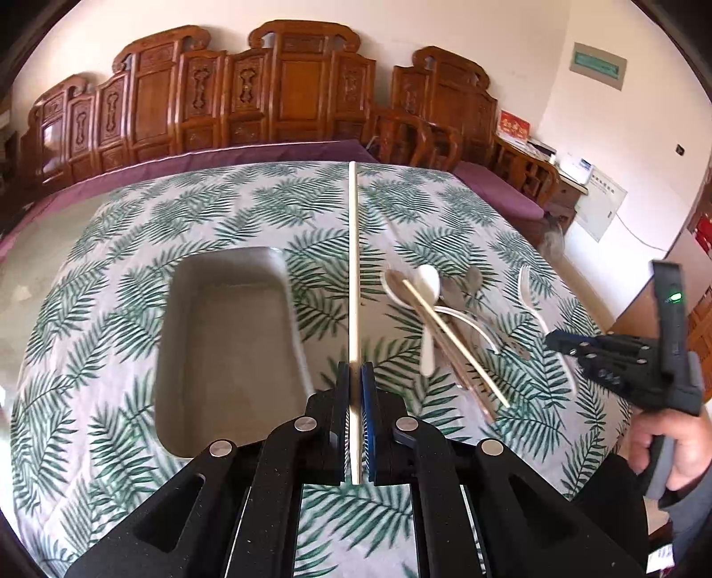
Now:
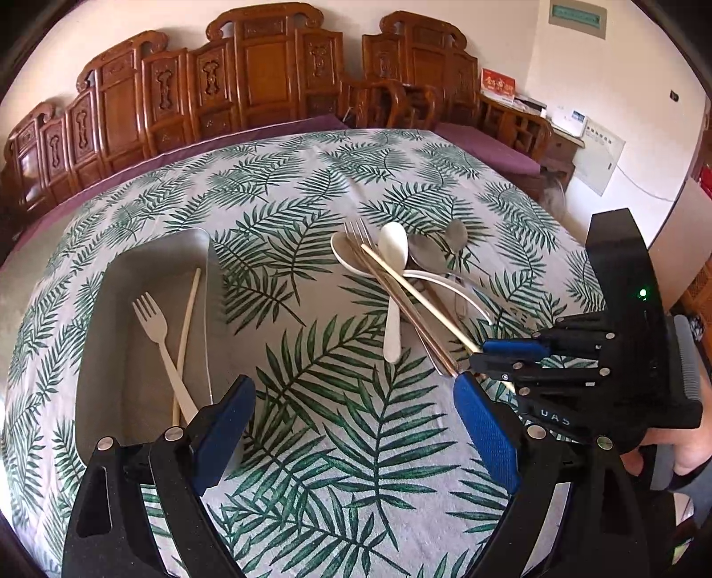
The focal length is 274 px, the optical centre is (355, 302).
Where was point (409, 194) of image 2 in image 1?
[435, 238]
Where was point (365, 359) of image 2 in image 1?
[406, 372]
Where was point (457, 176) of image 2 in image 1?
[474, 223]
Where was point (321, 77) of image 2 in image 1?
[351, 102]
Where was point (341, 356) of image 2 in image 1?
[389, 368]
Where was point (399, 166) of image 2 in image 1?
[426, 209]
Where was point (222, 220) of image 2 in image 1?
[274, 238]
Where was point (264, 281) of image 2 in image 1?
[321, 301]
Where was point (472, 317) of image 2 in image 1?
[483, 347]
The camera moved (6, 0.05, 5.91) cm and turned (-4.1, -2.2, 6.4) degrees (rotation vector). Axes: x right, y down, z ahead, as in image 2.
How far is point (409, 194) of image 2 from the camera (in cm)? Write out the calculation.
Match in image 1: (435, 238)
Lens distortion: too large to triangulate
Depth ≈ 37.7 cm
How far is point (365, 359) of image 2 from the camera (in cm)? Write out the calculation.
Match in image 1: (406, 372)
Lens distortion: small
Corrected for the turn = (406, 372) rotated by (4.1, 2.2, -6.4) degrees = (422, 345)
Shift in x = 422 - 365 = 57 px
Pixels from centre = 422 - 355 = 67 px
Depth = (focal length * move right - pixels from centre * move ahead) / shift = (274 * 6 - 67 * 5.91) / 57 = (1644 - 395.97) / 57 = 1248.03 / 57 = 21.9 cm
